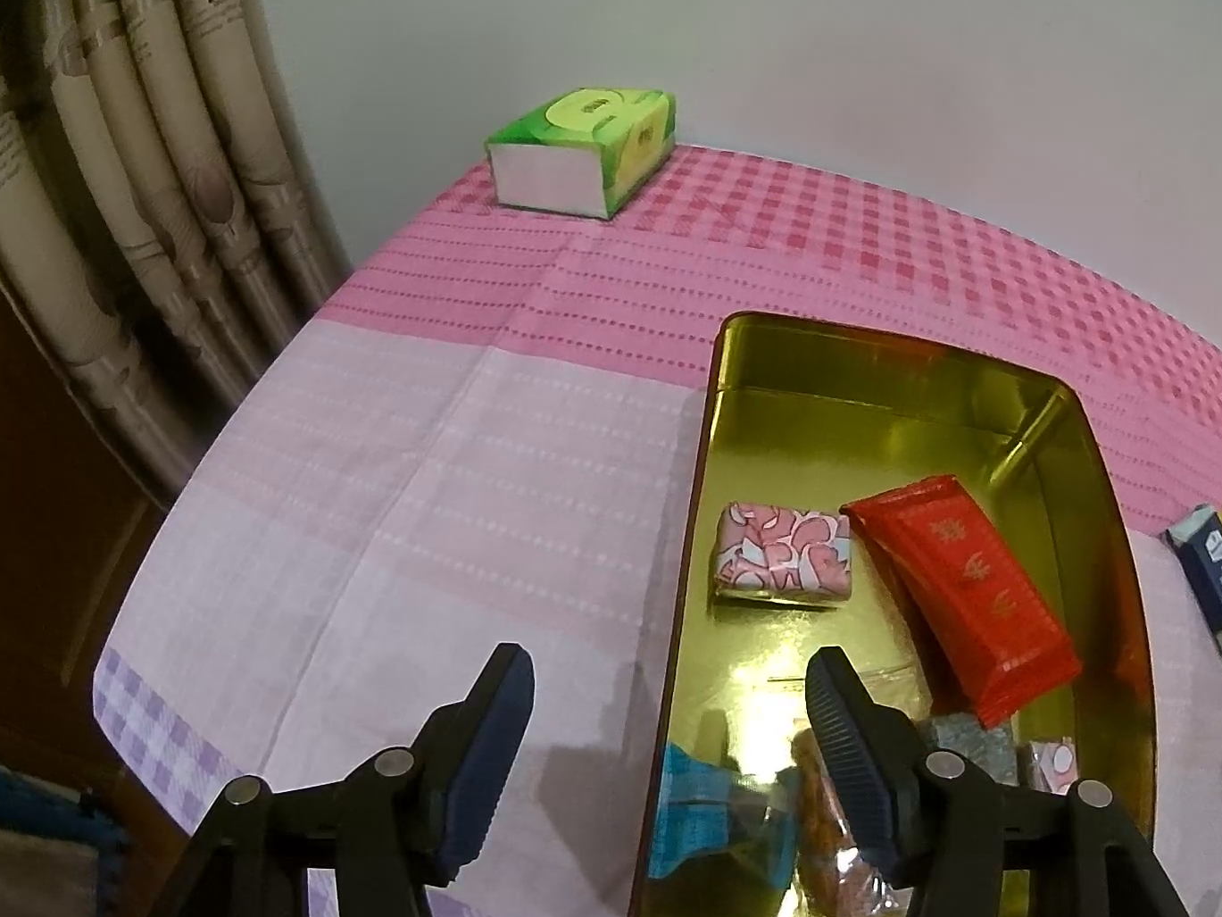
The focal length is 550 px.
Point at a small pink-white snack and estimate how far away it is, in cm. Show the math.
Location: (770, 553)
Edges: (715, 548), (849, 560)
Apparent size = √((849 - 715)² + (560 - 548)²) = 135 px
Real size ≈ 4.8 cm
Distance = focal length · real size / apparent size = 550 · 4.8 / 135 = 19.6 cm
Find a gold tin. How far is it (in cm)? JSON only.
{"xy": [820, 416], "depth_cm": 24.7}
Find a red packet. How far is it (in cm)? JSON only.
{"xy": [999, 633], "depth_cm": 16.6}
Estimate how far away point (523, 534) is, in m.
0.22
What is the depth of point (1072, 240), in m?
0.35
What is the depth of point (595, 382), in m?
0.26
